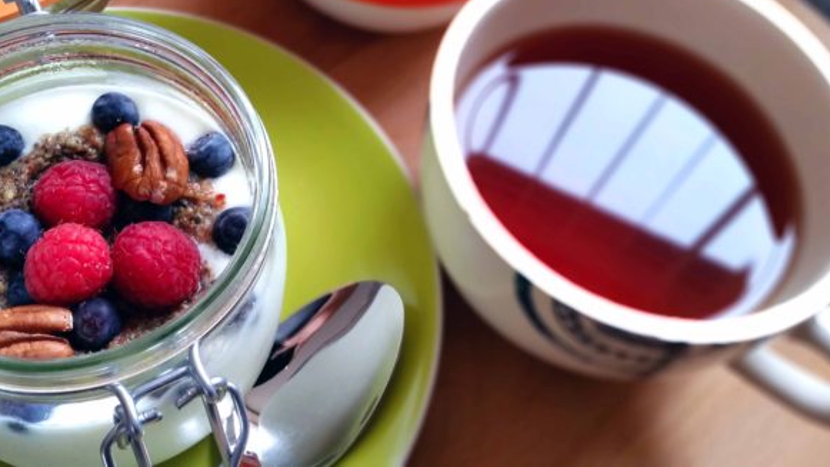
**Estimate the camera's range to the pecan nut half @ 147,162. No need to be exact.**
36 centimetres

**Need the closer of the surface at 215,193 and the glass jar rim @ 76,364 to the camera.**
the glass jar rim @ 76,364

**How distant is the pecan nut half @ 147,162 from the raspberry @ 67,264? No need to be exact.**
4 centimetres

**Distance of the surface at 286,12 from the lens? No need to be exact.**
44 centimetres

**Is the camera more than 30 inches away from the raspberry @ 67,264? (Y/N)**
N

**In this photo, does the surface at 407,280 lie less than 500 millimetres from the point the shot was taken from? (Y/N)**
Y

